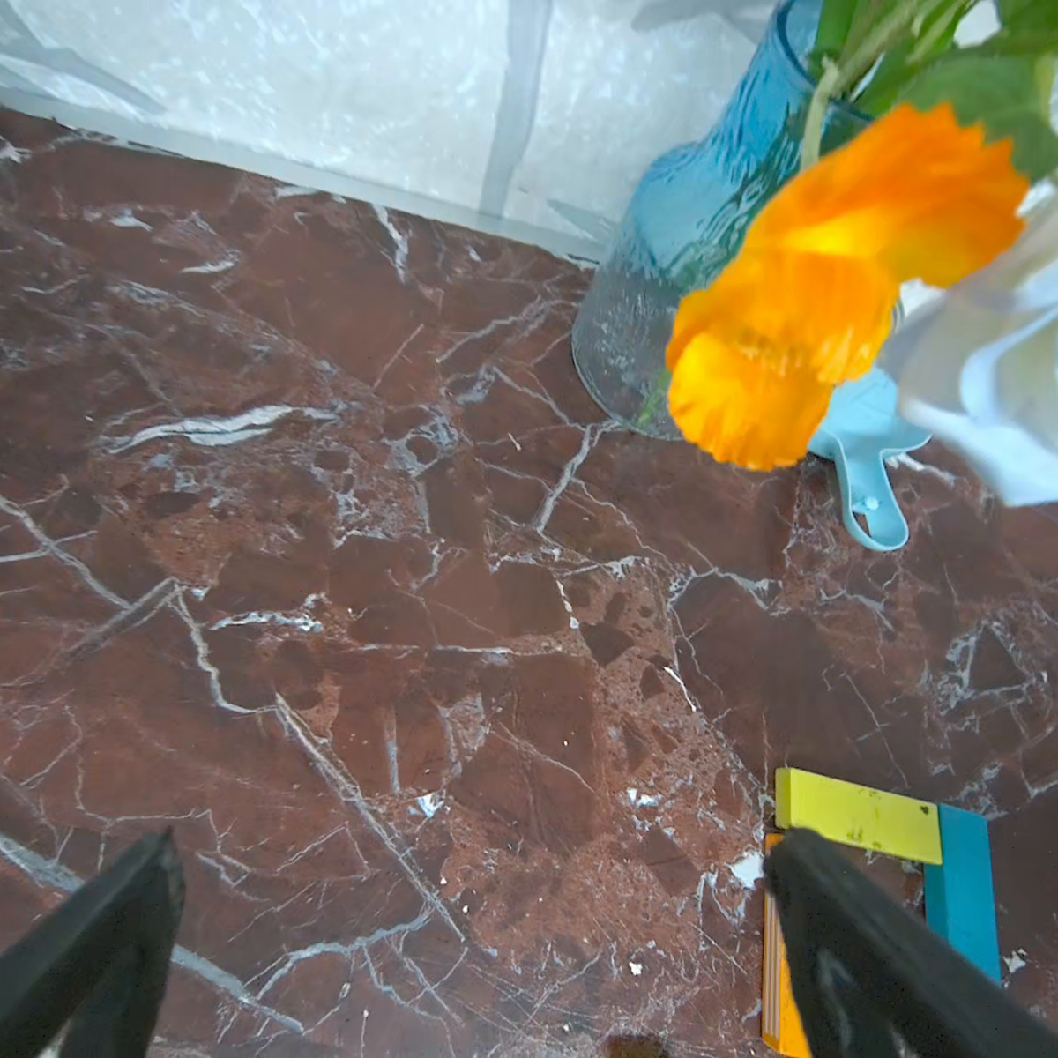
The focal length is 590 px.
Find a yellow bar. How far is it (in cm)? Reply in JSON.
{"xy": [860, 817], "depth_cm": 31.8}
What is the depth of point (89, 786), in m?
0.273
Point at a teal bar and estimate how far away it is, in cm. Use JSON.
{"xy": [959, 883], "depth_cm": 31.5}
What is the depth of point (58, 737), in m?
0.277
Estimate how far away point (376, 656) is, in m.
0.316
